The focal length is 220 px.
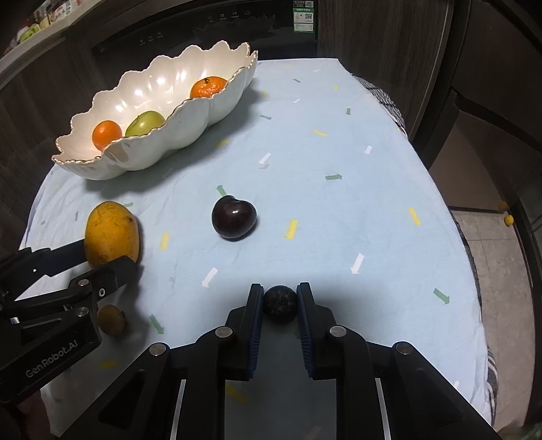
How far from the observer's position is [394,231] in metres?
0.139

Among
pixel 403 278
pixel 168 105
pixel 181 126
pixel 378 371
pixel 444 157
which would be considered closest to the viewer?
pixel 378 371

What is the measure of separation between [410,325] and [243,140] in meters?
0.210

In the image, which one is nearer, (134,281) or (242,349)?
(242,349)

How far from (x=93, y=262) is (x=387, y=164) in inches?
9.83

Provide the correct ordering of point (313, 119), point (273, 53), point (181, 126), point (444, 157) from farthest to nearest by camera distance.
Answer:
point (444, 157) → point (273, 53) → point (313, 119) → point (181, 126)

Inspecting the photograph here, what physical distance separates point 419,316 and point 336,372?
0.271 feet

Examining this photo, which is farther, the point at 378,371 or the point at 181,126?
the point at 181,126

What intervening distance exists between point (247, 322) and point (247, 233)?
2.92 inches

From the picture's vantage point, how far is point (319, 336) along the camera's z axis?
2.99 inches

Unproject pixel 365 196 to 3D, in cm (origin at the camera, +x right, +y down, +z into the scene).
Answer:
(7.2, -1.9, 15.7)

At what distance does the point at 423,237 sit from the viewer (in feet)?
0.435

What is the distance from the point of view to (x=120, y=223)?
0.139 metres

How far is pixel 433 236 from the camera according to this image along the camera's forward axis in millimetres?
131

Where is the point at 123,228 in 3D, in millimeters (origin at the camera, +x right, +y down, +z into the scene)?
(-111, 5, 139)

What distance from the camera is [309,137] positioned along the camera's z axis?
0.201 metres

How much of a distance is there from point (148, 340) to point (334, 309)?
0.123 m

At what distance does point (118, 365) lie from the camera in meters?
0.104

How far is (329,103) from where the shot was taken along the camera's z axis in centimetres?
23.4

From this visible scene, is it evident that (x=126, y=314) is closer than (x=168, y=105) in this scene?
Yes

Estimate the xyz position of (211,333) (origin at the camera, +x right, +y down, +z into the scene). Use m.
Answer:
(-0.024, 0.044, 0.076)

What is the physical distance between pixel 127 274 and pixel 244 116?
201mm

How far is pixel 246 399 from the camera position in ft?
0.306
